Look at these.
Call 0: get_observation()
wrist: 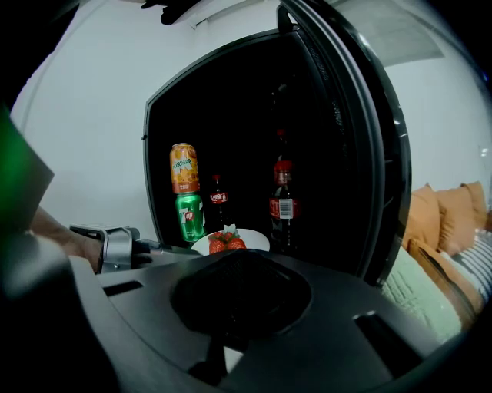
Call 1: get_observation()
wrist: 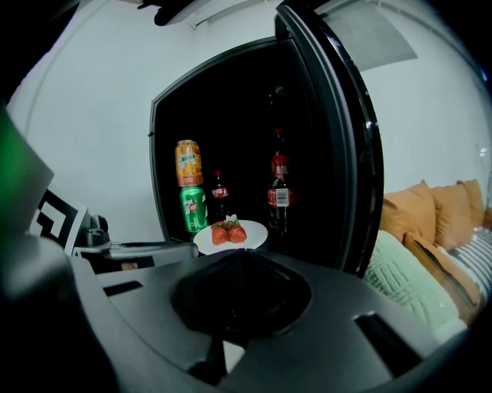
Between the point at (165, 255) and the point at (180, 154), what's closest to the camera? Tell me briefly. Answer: Pretty sure it's the point at (165, 255).
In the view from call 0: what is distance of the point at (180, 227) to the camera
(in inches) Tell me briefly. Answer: The depth is 9 inches.
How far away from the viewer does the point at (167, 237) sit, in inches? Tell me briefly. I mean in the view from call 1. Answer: Approximately 9 inches.
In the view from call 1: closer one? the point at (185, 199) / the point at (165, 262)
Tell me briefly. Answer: That would be the point at (165, 262).
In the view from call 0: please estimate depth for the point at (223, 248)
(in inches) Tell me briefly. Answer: It's roughly 7 inches from the lens.
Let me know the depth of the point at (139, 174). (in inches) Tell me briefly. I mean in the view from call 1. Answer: About 15 inches.
